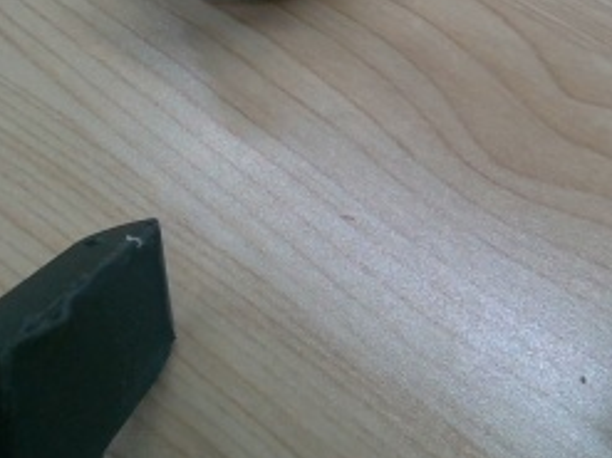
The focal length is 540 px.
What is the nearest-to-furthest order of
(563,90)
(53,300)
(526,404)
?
(53,300), (526,404), (563,90)

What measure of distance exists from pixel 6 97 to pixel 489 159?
10.9 centimetres

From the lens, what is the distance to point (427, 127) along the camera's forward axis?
11.4 centimetres

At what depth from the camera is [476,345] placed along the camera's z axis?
94mm

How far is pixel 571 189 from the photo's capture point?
4.06 inches

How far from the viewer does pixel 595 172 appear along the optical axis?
104mm

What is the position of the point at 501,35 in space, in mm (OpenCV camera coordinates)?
(47, -46, 121)

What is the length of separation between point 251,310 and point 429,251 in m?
0.04

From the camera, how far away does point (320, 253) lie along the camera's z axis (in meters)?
0.11

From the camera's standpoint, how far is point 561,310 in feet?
0.31

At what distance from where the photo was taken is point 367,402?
0.09 m

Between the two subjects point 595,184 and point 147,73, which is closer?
point 595,184

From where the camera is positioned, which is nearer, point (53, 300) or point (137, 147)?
point (53, 300)

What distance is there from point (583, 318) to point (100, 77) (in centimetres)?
11.7

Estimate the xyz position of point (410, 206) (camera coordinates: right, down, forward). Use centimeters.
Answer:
(2.1, -0.4, 10.7)

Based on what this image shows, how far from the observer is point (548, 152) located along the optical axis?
0.11 m

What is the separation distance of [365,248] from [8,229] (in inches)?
2.83

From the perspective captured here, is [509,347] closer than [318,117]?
Yes

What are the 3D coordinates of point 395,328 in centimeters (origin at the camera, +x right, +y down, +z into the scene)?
(1.7, 1.8, 9.7)

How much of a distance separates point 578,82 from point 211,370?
0.321 ft

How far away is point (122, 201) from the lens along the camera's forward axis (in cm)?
11.6

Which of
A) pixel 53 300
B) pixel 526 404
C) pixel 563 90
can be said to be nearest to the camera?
pixel 53 300

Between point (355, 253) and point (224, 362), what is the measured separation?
31 millimetres
